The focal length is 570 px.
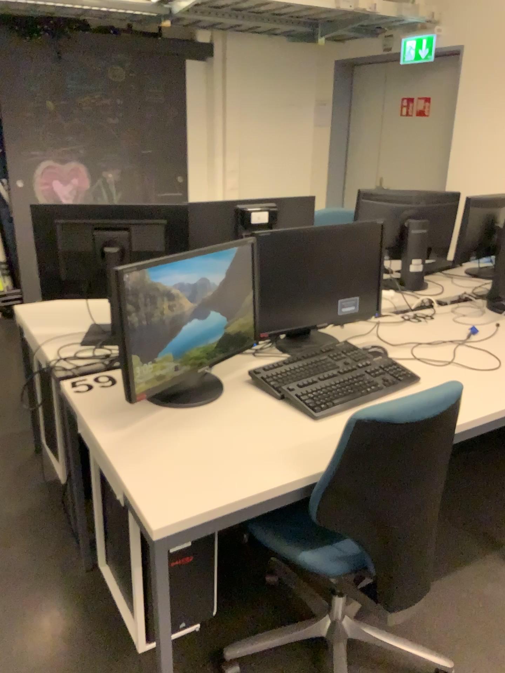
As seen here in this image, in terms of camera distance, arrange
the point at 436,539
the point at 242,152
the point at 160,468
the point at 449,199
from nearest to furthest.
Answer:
the point at 160,468 → the point at 436,539 → the point at 449,199 → the point at 242,152

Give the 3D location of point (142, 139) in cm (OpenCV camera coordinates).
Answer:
(-88, -153, 457)

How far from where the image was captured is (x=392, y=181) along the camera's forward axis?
4.70 m

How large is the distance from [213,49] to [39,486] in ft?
12.1

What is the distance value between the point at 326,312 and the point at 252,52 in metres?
3.55

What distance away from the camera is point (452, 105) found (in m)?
4.02

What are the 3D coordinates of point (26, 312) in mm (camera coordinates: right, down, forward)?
(-919, -66, 2312)

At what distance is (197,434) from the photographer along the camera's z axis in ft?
4.91

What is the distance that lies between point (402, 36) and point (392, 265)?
2.27 metres

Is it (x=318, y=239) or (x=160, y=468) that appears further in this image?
(x=318, y=239)

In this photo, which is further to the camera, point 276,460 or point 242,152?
point 242,152

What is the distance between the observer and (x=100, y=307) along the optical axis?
2.34m

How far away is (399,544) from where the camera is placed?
1.32 metres

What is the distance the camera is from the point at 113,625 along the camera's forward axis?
5.87 ft

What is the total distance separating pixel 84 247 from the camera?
204 centimetres

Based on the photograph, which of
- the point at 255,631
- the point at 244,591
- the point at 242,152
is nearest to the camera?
the point at 255,631

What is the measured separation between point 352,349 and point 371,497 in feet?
2.53

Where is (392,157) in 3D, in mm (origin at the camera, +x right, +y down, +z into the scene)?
(1164, -1420, 4691)

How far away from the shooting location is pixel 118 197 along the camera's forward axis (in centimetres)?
453

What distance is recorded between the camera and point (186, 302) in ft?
5.24

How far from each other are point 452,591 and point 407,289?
1386 millimetres

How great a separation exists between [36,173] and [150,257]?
9.09 feet

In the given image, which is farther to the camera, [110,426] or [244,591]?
[244,591]
